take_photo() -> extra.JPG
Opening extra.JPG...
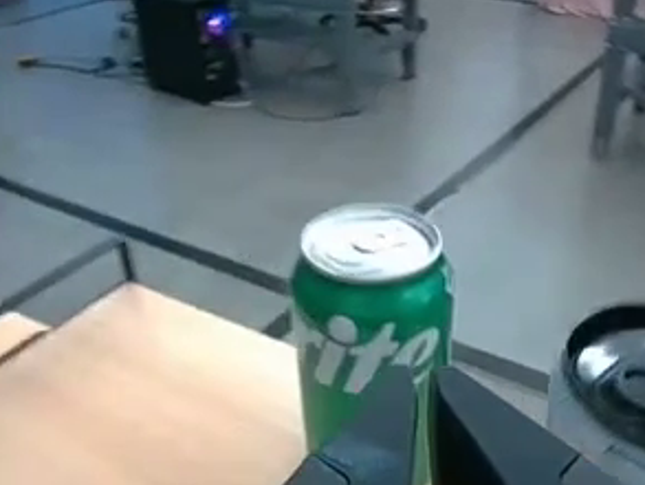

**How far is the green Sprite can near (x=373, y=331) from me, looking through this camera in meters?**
0.26

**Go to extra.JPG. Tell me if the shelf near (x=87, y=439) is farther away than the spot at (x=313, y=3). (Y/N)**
N

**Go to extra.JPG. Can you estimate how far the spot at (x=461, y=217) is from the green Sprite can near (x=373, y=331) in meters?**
2.23

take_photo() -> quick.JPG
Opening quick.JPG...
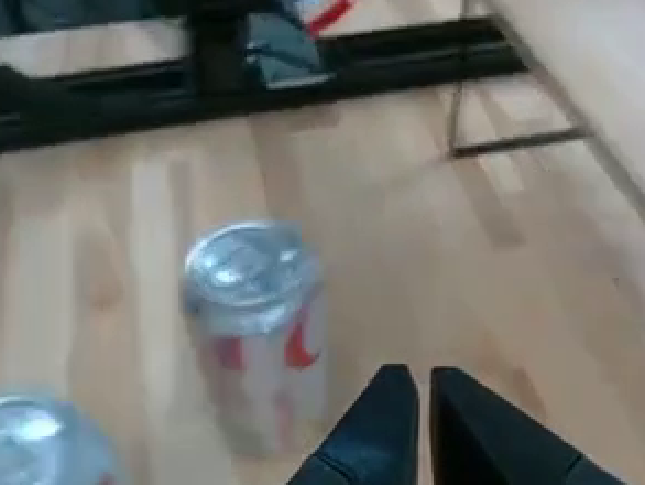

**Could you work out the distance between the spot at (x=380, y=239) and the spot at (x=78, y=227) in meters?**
0.21

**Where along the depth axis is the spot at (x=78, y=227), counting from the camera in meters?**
0.52

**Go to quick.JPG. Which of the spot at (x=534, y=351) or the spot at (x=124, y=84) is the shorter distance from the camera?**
spot at (x=534, y=351)

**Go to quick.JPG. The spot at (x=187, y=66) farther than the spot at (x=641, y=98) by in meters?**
0.26

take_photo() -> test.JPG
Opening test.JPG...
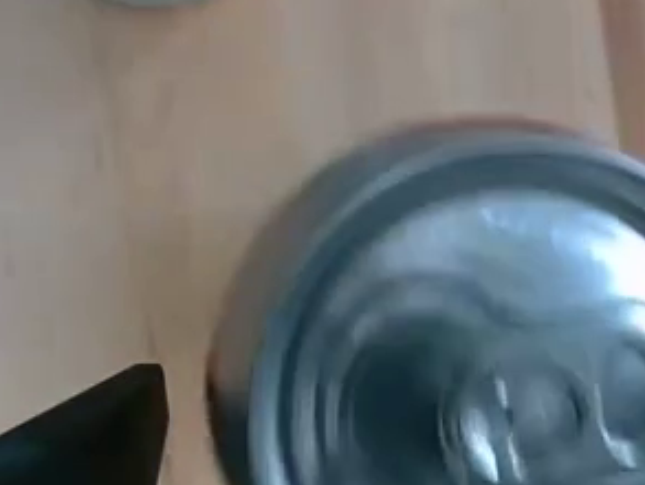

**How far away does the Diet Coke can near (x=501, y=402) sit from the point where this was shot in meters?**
0.07

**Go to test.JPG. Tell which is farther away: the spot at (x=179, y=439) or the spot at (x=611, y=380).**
spot at (x=179, y=439)

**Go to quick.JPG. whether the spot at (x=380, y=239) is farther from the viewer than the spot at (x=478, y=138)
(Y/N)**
N

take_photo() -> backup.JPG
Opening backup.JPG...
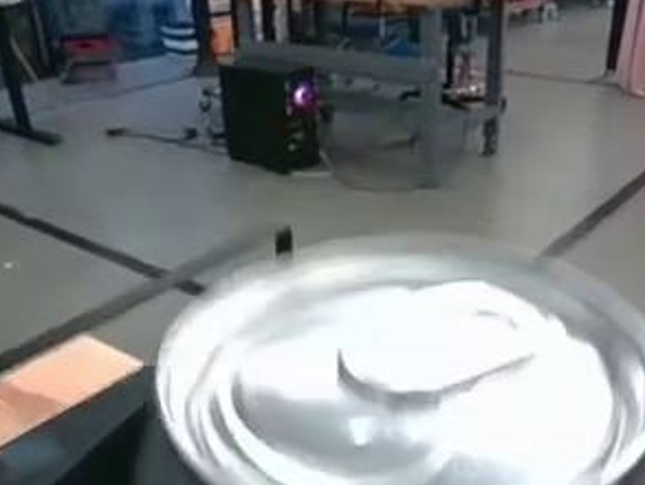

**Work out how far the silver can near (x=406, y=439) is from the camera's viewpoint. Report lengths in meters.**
0.07

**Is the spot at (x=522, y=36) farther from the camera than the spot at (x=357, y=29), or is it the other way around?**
spot at (x=522, y=36)

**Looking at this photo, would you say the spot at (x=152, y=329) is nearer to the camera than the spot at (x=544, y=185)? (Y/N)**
Y

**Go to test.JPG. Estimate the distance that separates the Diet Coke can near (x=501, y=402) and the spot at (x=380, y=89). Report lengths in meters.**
0.14

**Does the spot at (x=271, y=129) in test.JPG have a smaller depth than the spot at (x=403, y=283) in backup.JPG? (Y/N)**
N

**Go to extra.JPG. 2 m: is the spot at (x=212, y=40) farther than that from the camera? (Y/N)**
Y

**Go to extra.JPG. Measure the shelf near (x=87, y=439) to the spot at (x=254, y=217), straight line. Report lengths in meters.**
2.16

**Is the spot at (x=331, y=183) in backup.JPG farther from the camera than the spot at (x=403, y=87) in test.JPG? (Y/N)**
Y

